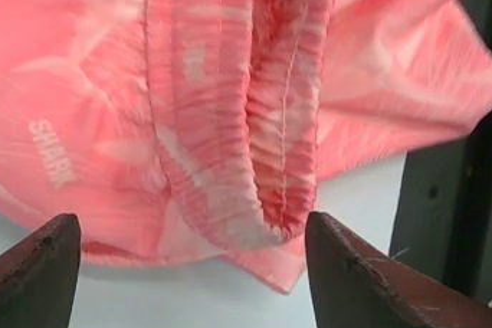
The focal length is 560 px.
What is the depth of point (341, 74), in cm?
22.2
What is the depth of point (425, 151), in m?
0.260
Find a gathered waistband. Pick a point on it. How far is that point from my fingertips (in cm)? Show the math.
Where the fingertips would meet: at (192, 229), depth ≈ 14.9 cm
Gathered waistband: at (236, 58), depth ≈ 19.2 cm
Forward = object depth - fingertip depth = 19.2 - 14.9 = 4.3 cm
Right of the fingertips ≈ 1.5 cm
Down from the fingertips ≈ -5.3 cm
Straight-line distance = sqrt(forward^2 + right^2 + down^2) = sqrt(4.3^2 + 1.5^2 + (-5.3)^2) = 7.0 cm
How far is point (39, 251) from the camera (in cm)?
11.5
